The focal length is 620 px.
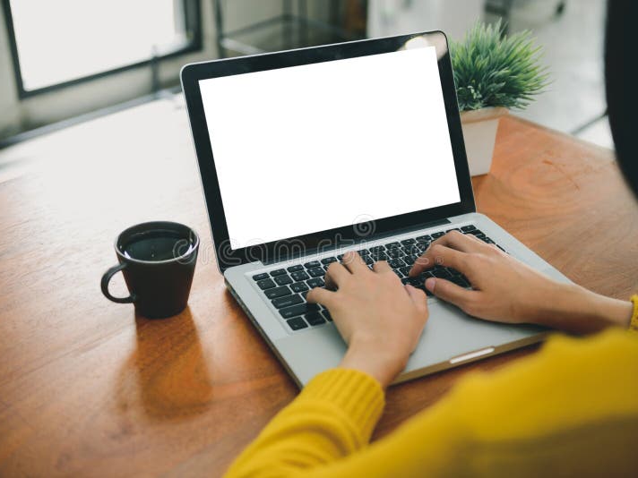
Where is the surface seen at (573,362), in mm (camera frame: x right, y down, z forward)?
(140, 68, 347)

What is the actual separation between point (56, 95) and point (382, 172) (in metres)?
2.21

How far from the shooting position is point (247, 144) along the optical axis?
2.62 feet

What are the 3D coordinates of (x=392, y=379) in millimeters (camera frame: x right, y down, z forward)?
(73, 140, 625)

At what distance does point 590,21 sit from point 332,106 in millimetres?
4248

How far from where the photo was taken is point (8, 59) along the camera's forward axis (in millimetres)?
2440

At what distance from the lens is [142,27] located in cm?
285

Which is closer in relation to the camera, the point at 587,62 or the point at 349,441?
the point at 349,441

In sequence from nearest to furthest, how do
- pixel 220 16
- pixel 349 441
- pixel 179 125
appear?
pixel 349 441, pixel 179 125, pixel 220 16

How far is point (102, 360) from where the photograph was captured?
686 millimetres

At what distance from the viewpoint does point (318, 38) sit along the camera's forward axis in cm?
362

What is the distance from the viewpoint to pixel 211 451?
0.59m

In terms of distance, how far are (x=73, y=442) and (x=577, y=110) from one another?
10.3 ft

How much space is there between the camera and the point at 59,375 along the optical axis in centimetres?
67

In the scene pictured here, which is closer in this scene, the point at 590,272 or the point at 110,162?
the point at 590,272

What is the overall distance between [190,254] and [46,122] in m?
2.29

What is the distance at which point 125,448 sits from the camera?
58cm

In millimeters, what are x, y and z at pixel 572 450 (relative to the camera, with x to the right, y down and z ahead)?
(135, 113, 336)

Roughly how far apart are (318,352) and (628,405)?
0.37m

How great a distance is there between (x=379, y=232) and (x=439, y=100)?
213 millimetres

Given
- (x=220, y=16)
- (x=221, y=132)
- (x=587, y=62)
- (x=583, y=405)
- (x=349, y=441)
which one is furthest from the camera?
(x=587, y=62)

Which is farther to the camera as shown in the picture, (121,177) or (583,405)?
(121,177)

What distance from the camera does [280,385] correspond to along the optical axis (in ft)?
2.18
